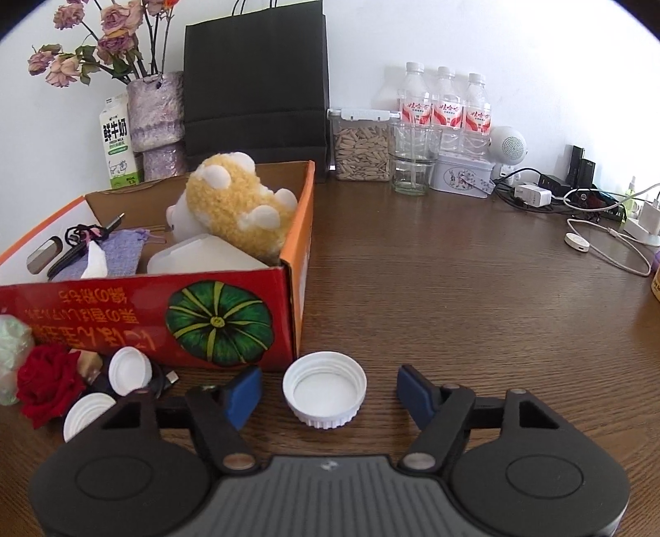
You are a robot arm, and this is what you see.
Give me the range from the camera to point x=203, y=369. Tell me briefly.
The range from the camera to point x=203, y=369 is 0.173 meters.
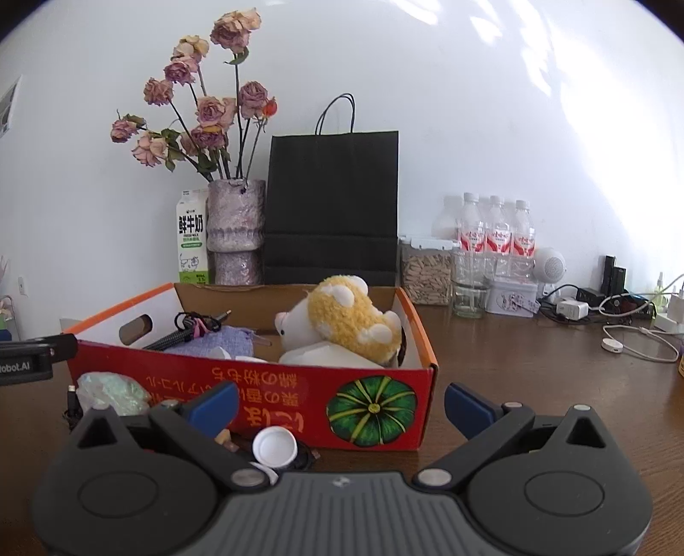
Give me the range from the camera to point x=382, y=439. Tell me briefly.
The range from the camera to point x=382, y=439 is 0.209 meters.
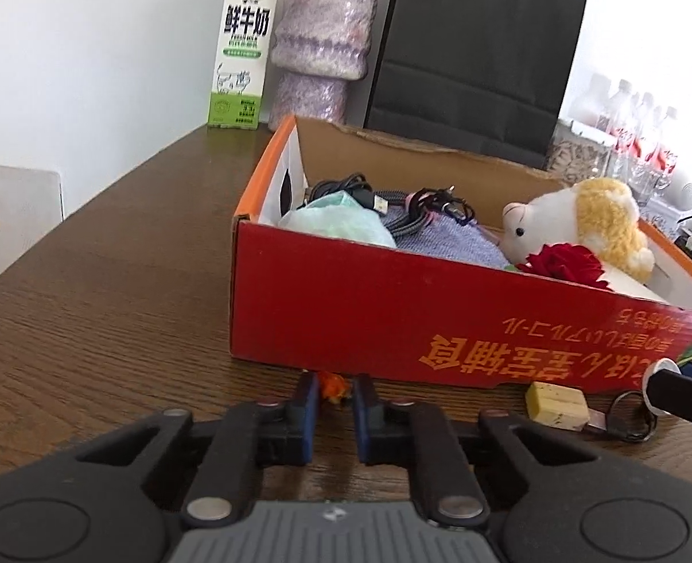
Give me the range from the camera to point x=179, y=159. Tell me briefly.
The range from the camera to point x=179, y=159 is 0.419 meters.
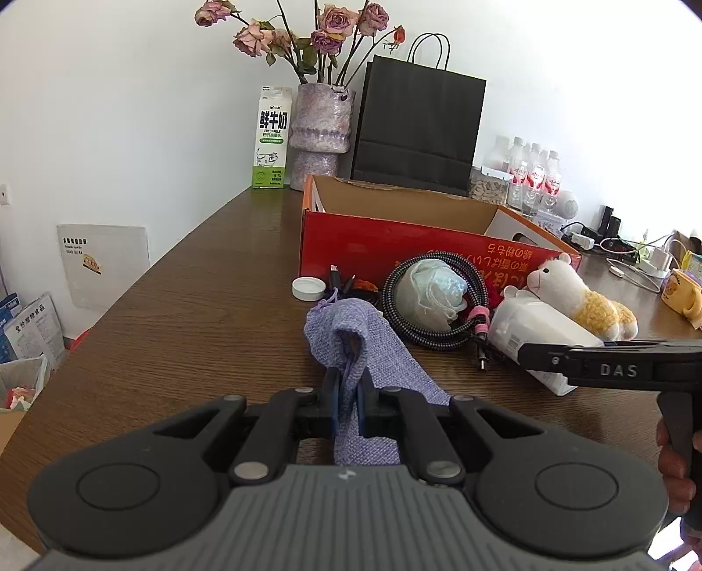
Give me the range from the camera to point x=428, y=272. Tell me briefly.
The range from the camera to point x=428, y=272 is 0.242 meters.
